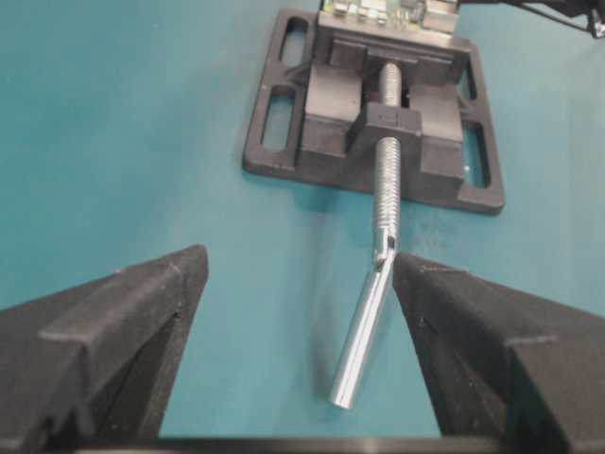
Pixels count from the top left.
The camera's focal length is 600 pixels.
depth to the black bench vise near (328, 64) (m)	0.41
